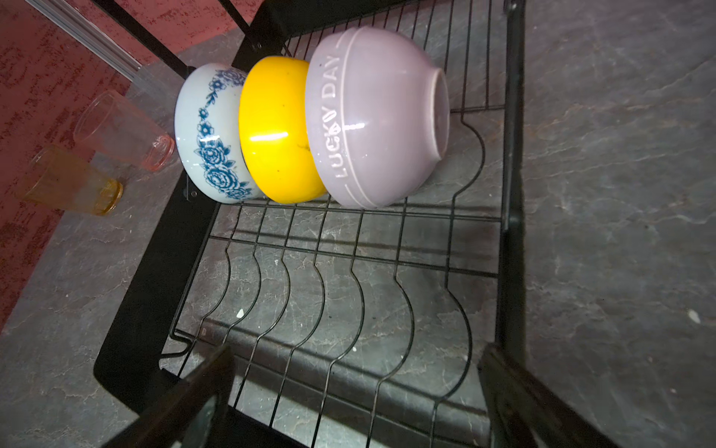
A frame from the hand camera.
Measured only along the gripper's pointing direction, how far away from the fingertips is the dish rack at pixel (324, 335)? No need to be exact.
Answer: 0.09 meters
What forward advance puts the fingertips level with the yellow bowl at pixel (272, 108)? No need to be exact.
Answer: 0.12 meters
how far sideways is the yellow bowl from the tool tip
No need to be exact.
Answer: 0.05 meters left
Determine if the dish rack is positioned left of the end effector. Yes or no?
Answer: yes
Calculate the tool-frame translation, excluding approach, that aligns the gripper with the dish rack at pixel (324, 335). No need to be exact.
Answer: 0.02 meters left, then 0.09 meters down
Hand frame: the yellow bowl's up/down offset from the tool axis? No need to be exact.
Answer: 0.07 meters up
